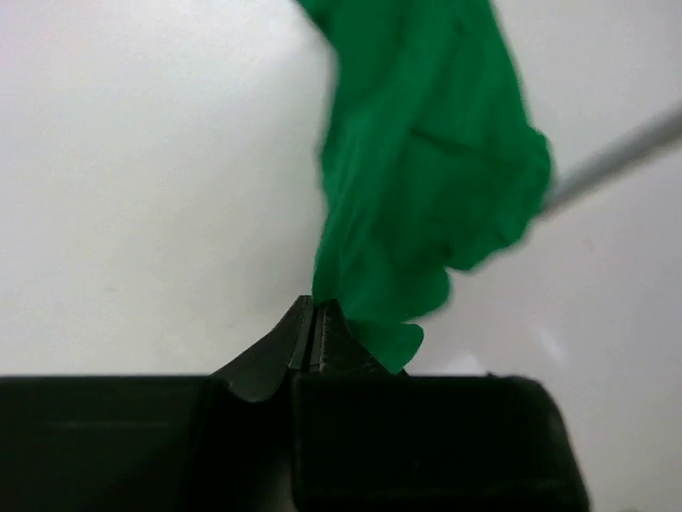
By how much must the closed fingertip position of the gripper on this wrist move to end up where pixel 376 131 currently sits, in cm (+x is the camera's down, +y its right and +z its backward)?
(-10.9, 3.7, -15.0)

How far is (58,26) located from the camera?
0.271 m

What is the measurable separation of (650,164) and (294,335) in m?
0.358

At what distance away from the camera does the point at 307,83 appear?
0.293 m

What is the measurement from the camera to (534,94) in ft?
0.993

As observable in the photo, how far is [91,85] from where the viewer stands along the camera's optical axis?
0.287m

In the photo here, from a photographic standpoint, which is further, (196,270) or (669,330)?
(669,330)

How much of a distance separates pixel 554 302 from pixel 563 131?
150mm

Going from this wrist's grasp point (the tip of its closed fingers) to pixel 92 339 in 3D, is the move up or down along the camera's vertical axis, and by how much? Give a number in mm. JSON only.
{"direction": "down", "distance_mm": 55}

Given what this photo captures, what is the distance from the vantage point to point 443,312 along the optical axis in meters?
0.372

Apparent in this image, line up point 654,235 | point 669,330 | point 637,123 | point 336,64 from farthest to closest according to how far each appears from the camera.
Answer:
1. point 669,330
2. point 654,235
3. point 637,123
4. point 336,64

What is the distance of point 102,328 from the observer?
1.204 ft

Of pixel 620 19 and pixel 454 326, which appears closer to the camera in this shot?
pixel 620 19

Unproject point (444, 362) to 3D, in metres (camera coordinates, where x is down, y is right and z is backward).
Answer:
(0.096, 0.106, -0.395)

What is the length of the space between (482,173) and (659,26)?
151 mm

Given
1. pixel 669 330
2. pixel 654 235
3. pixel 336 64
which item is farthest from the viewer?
pixel 669 330

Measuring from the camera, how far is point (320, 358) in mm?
89

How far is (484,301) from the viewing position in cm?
37.0

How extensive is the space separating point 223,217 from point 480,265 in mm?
216

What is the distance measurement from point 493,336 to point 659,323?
160mm

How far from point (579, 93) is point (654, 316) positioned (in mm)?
228

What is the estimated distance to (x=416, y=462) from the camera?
0.098ft

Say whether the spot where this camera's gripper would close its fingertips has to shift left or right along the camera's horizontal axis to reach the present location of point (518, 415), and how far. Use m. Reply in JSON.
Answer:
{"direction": "right", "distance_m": 0.020}

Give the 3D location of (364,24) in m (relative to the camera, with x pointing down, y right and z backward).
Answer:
(-0.155, 0.021, -0.273)

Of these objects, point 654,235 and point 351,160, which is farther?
point 654,235

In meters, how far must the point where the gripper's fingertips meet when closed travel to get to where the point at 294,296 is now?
0.215

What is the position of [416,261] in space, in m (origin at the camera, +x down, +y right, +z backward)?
(0.001, 0.069, -0.346)
